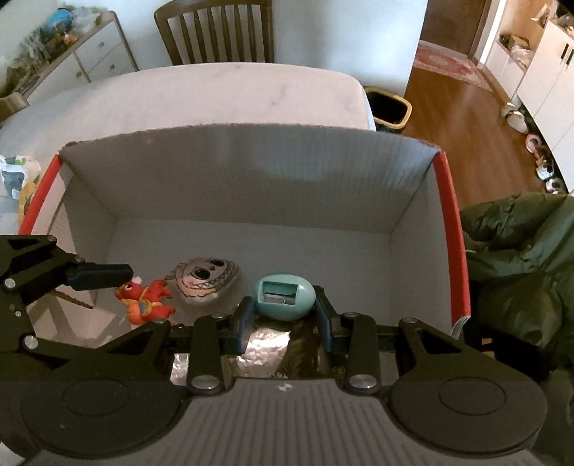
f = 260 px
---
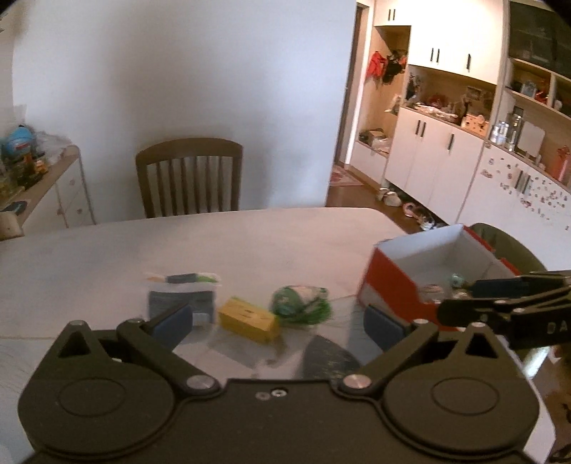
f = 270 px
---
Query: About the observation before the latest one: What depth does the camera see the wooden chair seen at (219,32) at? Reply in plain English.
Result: 75 centimetres from the camera.
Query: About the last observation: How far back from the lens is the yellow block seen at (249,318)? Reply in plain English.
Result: Approximately 34 centimetres.
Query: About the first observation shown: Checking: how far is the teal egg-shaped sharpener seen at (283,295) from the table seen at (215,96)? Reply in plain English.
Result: Best guess: 29 centimetres.
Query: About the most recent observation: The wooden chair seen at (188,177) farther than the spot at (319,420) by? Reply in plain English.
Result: by 96 centimetres
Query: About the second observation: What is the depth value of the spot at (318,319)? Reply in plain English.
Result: I'd say 38 centimetres.
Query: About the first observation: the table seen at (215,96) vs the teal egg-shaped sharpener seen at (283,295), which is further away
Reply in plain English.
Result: The more distant is the table.
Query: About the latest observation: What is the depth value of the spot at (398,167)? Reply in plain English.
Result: That's 215 centimetres.
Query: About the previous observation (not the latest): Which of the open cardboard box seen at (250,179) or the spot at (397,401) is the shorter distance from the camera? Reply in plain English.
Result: The spot at (397,401), by the look of it.
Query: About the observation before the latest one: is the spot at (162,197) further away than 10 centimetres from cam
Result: Yes
